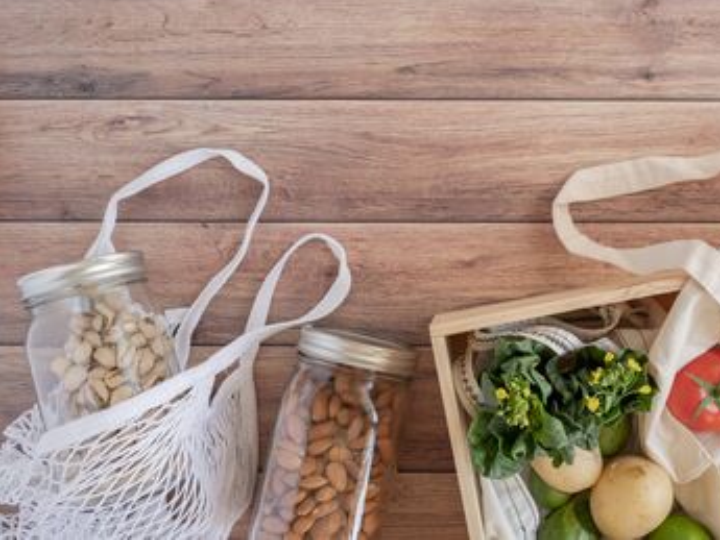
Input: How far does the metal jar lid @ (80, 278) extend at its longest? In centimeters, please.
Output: It measures roughly 9.0 centimeters.
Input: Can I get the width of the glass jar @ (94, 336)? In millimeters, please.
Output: I'd estimate 104 millimeters.
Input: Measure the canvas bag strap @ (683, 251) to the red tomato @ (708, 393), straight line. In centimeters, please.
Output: Roughly 10.5 centimeters in a straight line.
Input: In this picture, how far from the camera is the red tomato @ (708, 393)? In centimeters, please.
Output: About 105.9 centimeters.
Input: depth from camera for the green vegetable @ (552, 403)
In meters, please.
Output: Its depth is about 1.024 meters.
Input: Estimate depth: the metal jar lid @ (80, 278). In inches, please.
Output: I'd say 41.0 inches.
